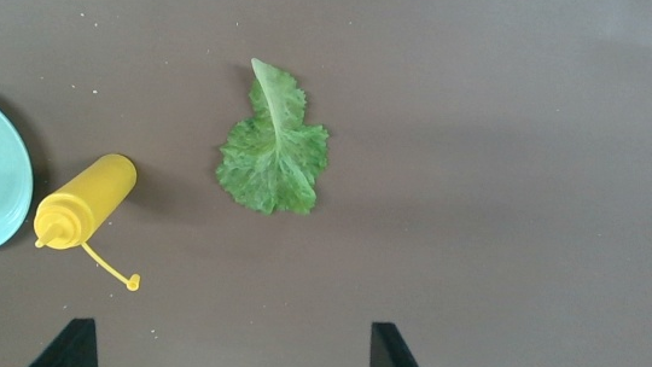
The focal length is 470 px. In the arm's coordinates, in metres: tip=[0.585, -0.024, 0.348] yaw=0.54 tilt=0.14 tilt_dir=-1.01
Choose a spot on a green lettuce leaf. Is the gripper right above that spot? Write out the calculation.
Green lettuce leaf: pixel (274, 155)
Going straight down, the gripper lands at: (254, 138)
Gap right in the picture ≈ 0.022 m
Gap up in the picture ≈ -0.016 m
Picture right, in the arm's axes = (cos(yaw), sin(yaw)) = (cos(0.54), sin(0.54)) = (0.858, 0.514)
Picture up, in the arm's axes = (-sin(yaw), cos(yaw)) = (-0.514, 0.858)
Move = gap right * picture right + gap up * picture up = 0.022 * (0.858, 0.514) + (-0.016) * (-0.514, 0.858) = (0.027, -0.002) m
Goal = tip + move = (0.585, -0.024) + (0.027, -0.002) = (0.612, -0.026) m
Length of the move = sqrt(0.027^2 + (-0.002)^2) = 0.027 m
Lined up (within 0.02 m)? 0.027 >= 0.02, so no
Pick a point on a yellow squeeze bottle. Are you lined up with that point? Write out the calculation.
Yellow squeeze bottle: pixel (74, 211)
Going straight down, the gripper lands at: (254, 138)
Gap right in the picture ≈ -0.140 m
Gap up in the picture ≈ -0.030 m
Picture right, in the arm's axes = (cos(yaw), sin(yaw)) = (cos(0.54), sin(0.54)) = (0.858, 0.514)
Picture up, in the arm's axes = (-sin(yaw), cos(yaw)) = (-0.514, 0.858)
Move = gap right * picture right + gap up * picture up = -0.140 * (0.858, 0.514) + (-0.030) * (-0.514, 0.858) = (-0.105, -0.098) m
Goal = tip + move = (0.585, -0.024) + (-0.105, -0.098) = (0.480, -0.122) m
Length of the move = sqrt((-0.105)^2 + (-0.098)^2) = 0.144 m
Lined up (within 0.02 m)? 0.144 >= 0.02, so no
